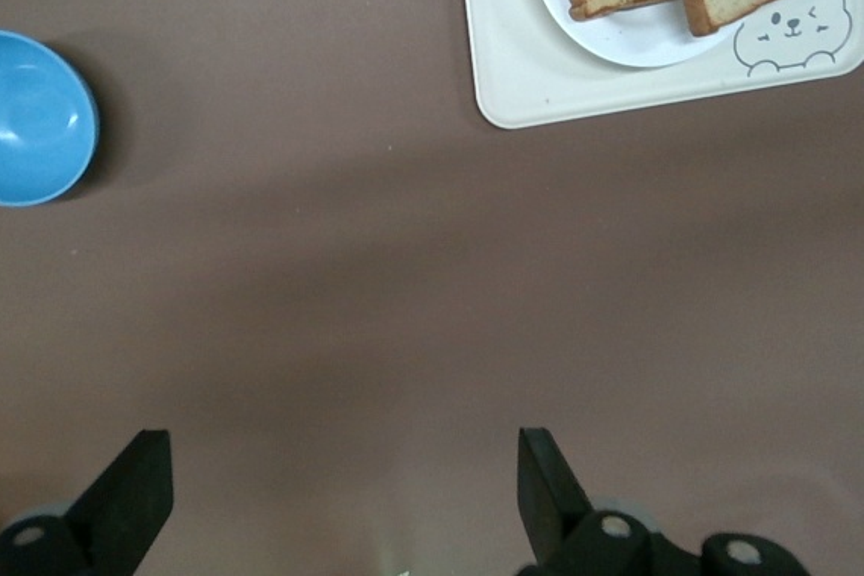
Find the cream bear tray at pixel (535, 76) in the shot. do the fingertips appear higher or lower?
In the shot, the fingertips appear lower than the cream bear tray at pixel (535, 76).
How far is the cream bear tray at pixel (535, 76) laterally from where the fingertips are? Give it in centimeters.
Something like 14.6 cm to the right.
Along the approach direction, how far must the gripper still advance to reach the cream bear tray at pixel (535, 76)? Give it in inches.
14.9 in more.
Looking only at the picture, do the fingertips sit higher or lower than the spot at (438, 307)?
In the picture, the fingertips appear lower than the spot at (438, 307).
